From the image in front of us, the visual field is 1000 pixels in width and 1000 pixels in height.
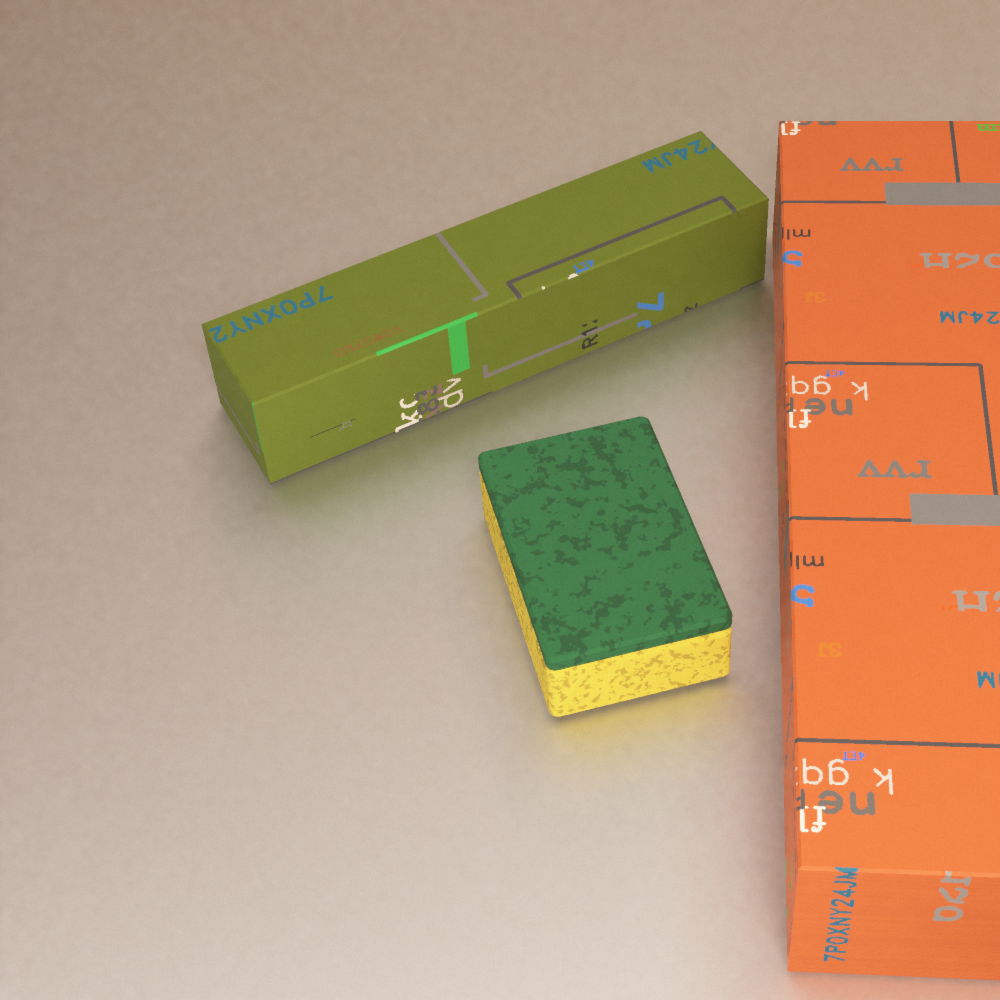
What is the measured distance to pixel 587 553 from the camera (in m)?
0.59

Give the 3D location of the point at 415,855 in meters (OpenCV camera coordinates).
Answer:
(-0.024, 0.102, 0.555)

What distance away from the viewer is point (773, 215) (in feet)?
2.40

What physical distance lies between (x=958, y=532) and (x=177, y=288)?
318mm

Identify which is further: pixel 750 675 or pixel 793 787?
pixel 750 675

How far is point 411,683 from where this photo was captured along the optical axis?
1.956 ft

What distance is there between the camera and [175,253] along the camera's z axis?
0.74 meters

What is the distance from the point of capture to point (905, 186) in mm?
655

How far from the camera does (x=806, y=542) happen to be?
0.55m

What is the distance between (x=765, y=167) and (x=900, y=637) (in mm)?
278

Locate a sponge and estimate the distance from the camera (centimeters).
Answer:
[604,566], 58.4 centimeters

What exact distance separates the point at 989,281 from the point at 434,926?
0.27 metres

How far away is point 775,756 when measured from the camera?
57.0 centimetres

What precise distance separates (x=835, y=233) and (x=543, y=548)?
0.15 meters

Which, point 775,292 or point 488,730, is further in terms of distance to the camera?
point 775,292

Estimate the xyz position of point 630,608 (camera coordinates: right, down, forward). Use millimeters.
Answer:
(39, 32, 572)

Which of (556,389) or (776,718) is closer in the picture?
(776,718)

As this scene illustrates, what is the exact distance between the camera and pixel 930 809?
0.49 meters
